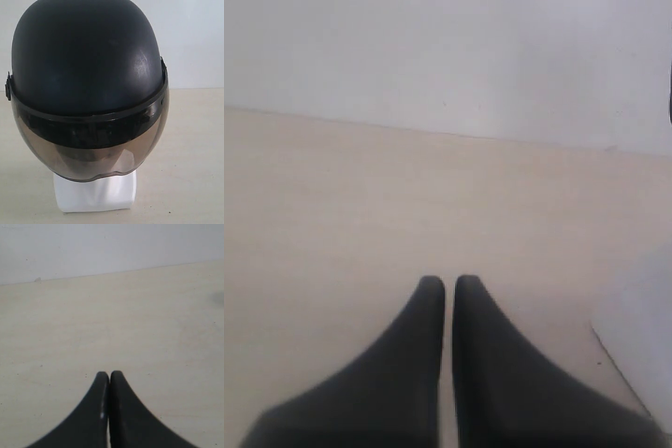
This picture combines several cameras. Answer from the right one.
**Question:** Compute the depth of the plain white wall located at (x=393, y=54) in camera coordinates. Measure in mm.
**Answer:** 642 millimetres.

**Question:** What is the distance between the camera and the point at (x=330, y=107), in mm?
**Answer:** 684 millimetres.

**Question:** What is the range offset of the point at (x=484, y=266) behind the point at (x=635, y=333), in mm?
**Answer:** 73 millimetres.

